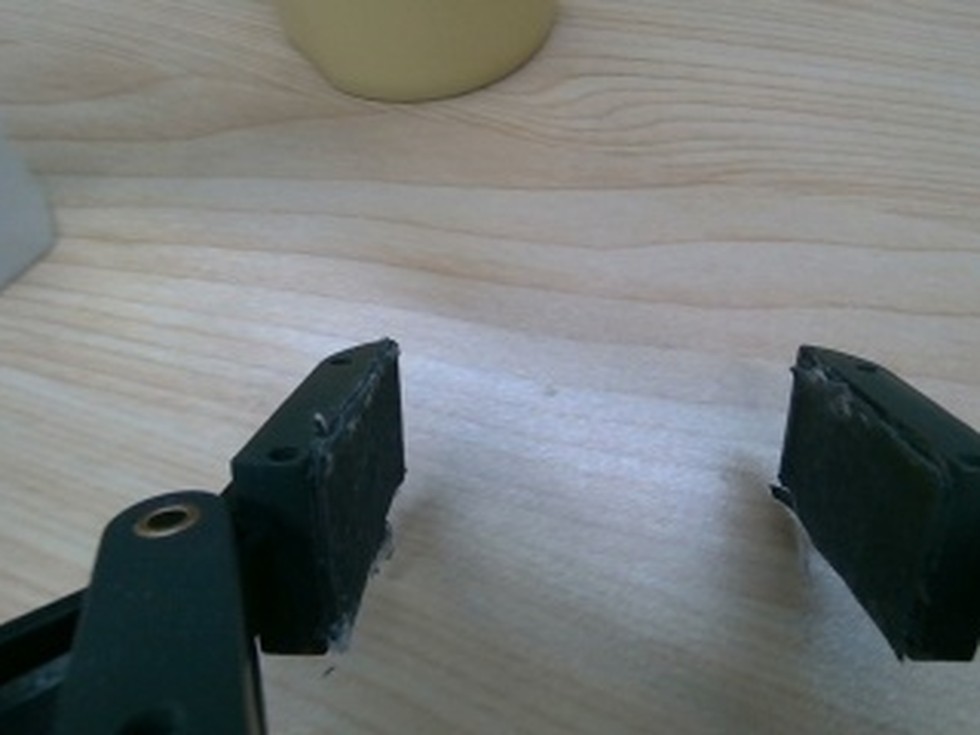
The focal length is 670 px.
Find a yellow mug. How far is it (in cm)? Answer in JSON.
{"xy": [396, 50], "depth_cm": 14.6}
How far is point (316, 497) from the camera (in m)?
0.067
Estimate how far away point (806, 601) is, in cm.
10.2
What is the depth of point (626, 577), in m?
0.104
